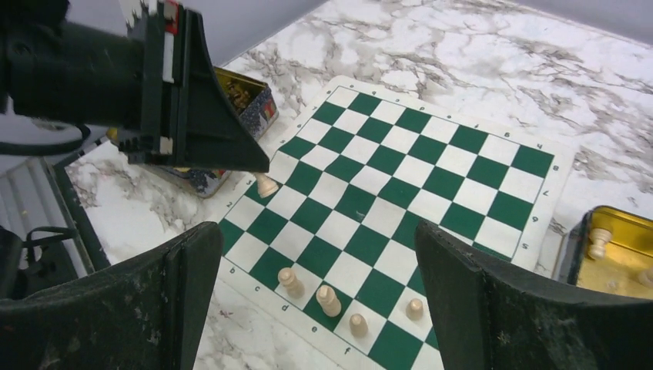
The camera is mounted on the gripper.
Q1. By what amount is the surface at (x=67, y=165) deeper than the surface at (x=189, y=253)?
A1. 0.391 metres

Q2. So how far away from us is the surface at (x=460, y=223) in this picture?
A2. 0.351 metres

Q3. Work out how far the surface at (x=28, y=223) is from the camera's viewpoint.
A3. 0.452 metres

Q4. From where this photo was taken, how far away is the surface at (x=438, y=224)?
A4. 0.352 metres

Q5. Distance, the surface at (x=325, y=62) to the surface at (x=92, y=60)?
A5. 0.407 metres

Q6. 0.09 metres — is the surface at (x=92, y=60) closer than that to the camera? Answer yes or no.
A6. no

